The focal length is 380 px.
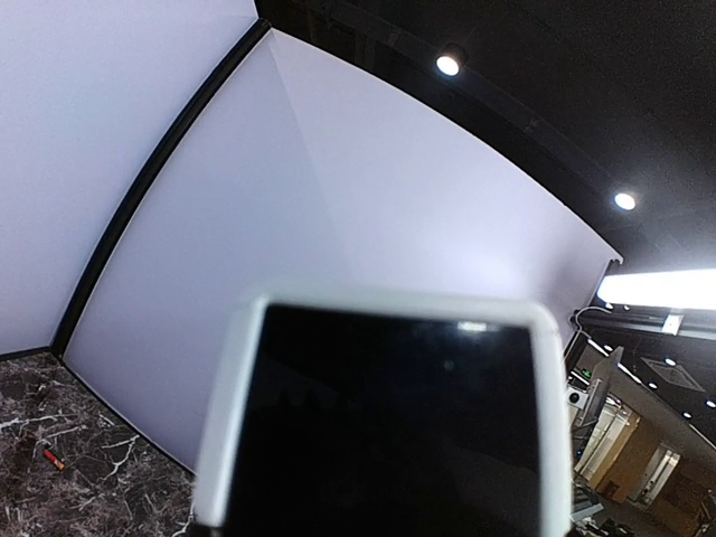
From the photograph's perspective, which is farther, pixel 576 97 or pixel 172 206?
pixel 576 97

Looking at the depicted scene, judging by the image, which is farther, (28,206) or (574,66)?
(574,66)

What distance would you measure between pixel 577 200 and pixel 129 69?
3.406 metres

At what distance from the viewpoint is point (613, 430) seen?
462.5 centimetres

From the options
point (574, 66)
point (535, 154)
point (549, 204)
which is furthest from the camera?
point (535, 154)

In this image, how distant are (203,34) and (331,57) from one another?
0.971 ft

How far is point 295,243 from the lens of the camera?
0.778 meters

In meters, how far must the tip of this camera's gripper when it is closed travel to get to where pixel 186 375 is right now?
0.781

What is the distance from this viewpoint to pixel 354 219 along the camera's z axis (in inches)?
30.61

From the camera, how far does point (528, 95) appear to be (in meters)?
2.359

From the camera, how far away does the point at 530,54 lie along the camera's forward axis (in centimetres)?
203.4

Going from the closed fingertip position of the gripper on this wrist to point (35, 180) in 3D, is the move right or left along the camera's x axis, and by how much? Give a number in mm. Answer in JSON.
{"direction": "left", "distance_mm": 532}

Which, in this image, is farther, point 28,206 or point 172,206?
point 172,206

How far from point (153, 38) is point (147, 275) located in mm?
499

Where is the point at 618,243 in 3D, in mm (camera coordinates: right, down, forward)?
(2493, -247, 2944)

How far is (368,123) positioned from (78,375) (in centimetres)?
91.3

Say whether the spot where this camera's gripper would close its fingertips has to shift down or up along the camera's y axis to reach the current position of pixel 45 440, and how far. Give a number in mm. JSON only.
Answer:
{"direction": "down", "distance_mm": 237}

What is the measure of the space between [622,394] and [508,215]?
5.725m

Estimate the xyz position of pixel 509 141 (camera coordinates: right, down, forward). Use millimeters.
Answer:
(1355, -1080, 2917)

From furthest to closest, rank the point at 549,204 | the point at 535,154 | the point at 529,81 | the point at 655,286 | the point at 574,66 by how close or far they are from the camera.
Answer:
the point at 535,154 > the point at 529,81 > the point at 574,66 > the point at 549,204 > the point at 655,286

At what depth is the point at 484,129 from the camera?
9.822 feet

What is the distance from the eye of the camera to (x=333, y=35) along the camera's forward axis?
117.64 inches

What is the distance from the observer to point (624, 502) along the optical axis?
4.148 metres

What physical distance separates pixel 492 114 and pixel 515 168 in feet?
7.903

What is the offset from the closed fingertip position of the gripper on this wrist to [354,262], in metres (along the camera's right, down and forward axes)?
(0.009, -0.069, 0.681)

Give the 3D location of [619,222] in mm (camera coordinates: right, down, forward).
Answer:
(2332, -413, 2725)

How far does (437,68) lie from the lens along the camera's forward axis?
251.5cm
